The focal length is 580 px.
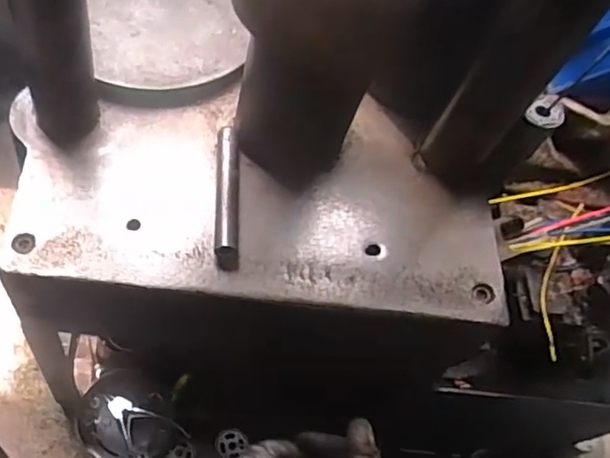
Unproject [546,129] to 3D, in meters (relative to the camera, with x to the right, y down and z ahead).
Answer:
(0.210, -0.086, 0.601)

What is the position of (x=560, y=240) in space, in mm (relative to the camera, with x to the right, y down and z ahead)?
(267, 17, 710)

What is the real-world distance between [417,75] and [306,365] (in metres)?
0.383

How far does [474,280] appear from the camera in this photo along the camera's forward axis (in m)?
0.575

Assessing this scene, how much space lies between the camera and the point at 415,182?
0.632m

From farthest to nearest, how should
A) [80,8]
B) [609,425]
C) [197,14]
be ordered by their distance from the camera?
[609,425] > [197,14] > [80,8]

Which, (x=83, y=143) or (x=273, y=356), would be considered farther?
(x=273, y=356)

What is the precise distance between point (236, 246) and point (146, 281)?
0.090 m

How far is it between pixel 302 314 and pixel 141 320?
24.5 centimetres

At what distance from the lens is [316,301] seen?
52.4 centimetres

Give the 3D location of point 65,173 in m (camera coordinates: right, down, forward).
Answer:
(-0.233, -0.055, 0.533)

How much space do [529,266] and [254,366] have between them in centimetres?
36.4

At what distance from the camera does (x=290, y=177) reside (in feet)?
1.900

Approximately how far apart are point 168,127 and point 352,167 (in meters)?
0.193

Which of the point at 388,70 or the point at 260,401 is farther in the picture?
the point at 260,401

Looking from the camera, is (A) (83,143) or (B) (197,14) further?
(B) (197,14)

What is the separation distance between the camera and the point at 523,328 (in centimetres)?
69.1

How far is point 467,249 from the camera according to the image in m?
0.595

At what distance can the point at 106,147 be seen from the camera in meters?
0.560

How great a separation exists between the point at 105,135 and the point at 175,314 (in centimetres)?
35.4

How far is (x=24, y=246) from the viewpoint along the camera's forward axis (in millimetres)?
481

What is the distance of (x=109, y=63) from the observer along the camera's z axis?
60.0 cm

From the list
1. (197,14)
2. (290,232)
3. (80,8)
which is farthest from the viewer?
(197,14)
